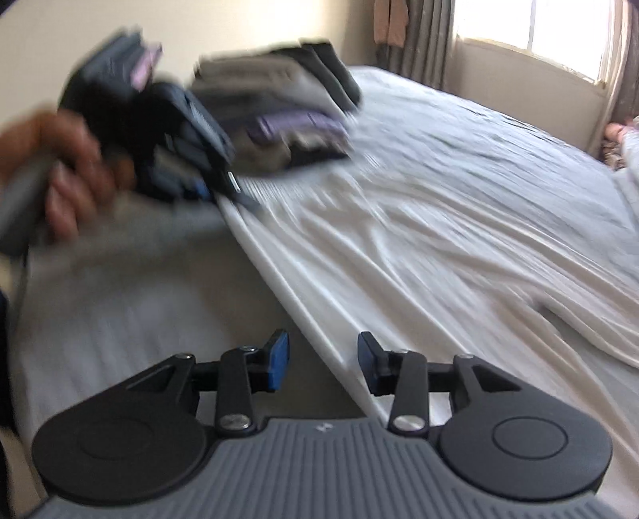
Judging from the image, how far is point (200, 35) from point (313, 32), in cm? Approximately 90.1 cm
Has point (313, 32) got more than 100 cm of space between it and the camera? Yes
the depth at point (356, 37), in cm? Approximately 198.1 cm
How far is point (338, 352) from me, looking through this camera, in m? Approximately 0.155 m
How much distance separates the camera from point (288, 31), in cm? Approximately 161.3 cm
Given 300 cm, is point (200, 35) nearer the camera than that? Yes
